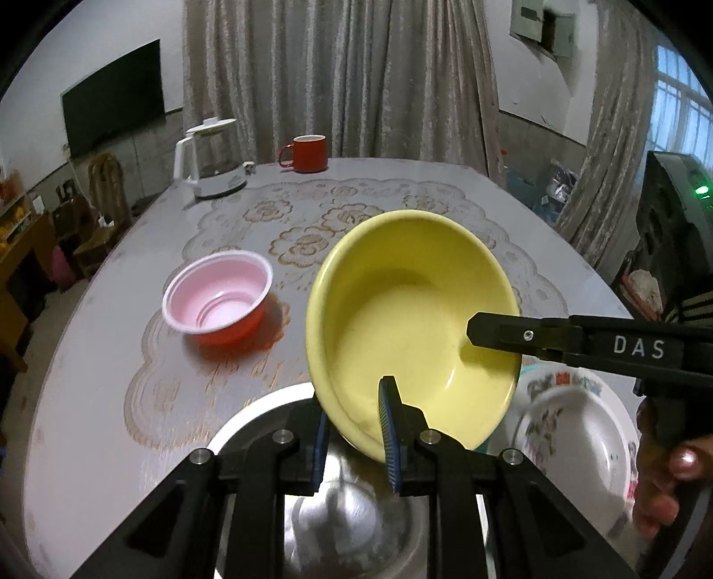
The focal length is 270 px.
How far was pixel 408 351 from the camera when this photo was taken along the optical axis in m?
0.148

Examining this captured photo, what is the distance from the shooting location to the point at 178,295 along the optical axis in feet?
0.799

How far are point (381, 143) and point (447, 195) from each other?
1363mm

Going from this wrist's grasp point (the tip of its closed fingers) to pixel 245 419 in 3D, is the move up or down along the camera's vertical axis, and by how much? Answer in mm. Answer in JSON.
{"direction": "down", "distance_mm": 34}

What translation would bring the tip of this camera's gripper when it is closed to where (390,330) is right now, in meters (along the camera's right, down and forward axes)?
(0.020, -0.024, 0.017)

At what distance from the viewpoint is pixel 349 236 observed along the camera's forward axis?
0.115 metres

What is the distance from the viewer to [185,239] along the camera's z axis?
0.399m

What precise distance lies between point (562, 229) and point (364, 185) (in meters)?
2.307

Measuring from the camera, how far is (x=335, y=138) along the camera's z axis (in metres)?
1.550

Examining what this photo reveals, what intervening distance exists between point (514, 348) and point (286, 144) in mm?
1846

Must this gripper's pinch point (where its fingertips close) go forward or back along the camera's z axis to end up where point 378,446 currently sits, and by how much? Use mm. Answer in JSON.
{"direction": "back", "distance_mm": 33}

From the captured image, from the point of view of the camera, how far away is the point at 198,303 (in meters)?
0.270

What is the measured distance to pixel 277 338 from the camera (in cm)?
26.7

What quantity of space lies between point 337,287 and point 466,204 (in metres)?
0.528

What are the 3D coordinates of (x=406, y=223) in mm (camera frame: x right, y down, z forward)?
(26, -44, 129)

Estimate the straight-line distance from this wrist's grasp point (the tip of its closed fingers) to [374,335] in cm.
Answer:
2.8

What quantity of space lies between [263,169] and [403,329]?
27.12 inches

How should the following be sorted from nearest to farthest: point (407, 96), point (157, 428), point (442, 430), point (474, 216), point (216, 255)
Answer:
point (442, 430)
point (157, 428)
point (216, 255)
point (474, 216)
point (407, 96)

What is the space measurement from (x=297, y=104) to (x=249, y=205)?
1376 millimetres

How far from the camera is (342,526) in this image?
0.493 ft

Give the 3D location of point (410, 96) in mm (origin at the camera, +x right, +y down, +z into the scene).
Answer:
(370, -1412, 1362)

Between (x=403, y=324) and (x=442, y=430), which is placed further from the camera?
(x=403, y=324)

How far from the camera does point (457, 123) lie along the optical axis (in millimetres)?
1341

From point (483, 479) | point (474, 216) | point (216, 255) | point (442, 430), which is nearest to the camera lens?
point (483, 479)

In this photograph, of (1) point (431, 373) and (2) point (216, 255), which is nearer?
(1) point (431, 373)

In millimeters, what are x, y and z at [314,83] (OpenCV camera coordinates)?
(-240, -1384, 1227)

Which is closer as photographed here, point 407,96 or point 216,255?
point 216,255
